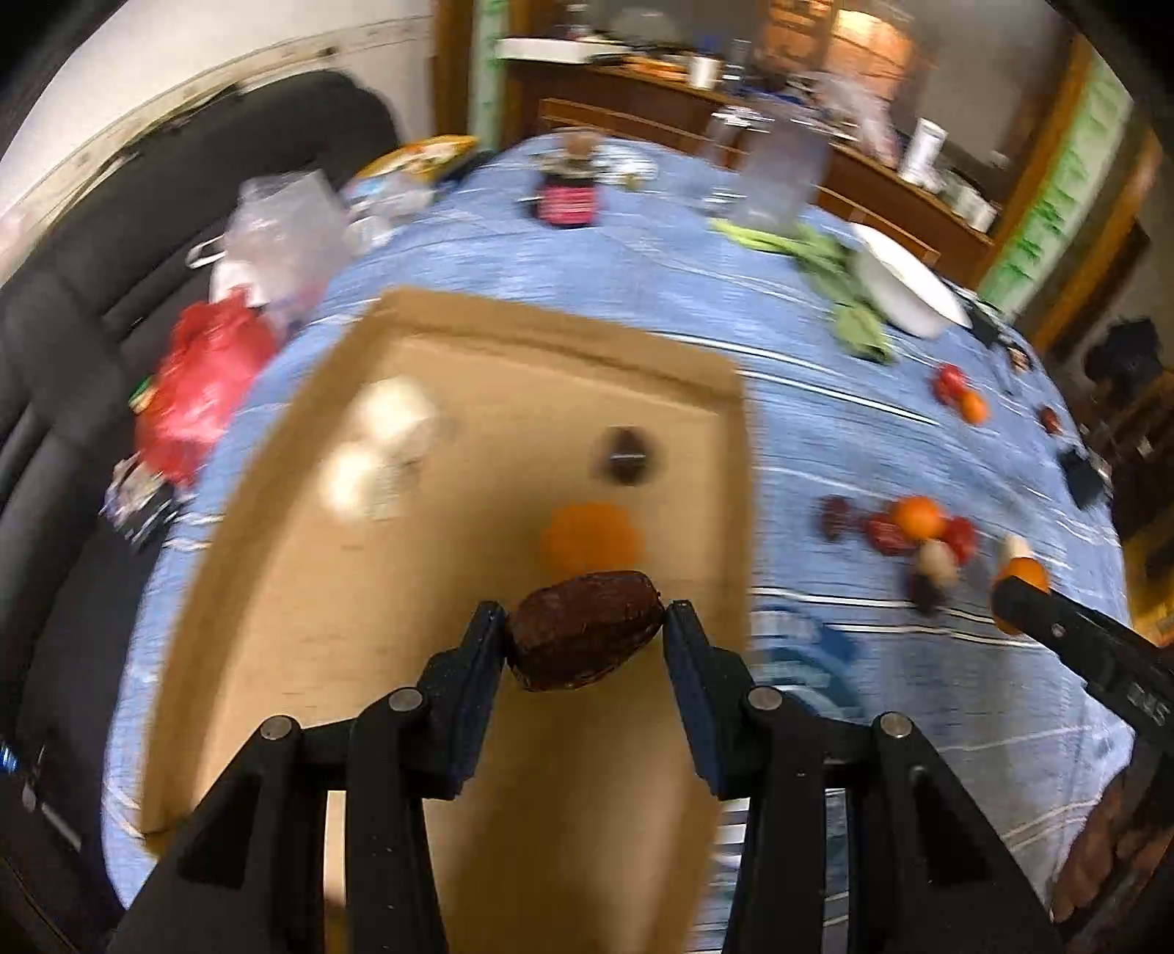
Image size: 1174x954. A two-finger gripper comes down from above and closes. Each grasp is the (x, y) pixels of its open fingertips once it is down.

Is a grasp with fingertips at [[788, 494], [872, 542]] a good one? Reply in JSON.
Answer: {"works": false, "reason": "blocked"}

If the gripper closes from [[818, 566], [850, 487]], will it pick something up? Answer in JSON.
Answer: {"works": true}

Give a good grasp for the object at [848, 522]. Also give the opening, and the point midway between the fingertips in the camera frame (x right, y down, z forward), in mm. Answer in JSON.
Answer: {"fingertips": [[824, 557], [838, 488]], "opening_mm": 48, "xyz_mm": [132, 14, 215]}

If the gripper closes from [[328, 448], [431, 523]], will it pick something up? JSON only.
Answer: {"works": true}

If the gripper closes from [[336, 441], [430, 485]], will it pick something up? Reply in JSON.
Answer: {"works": true}

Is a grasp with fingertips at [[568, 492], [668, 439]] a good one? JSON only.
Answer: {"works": true}

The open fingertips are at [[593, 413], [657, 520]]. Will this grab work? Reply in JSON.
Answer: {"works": true}

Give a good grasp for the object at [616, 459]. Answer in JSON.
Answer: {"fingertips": [[582, 445], [668, 481]]}

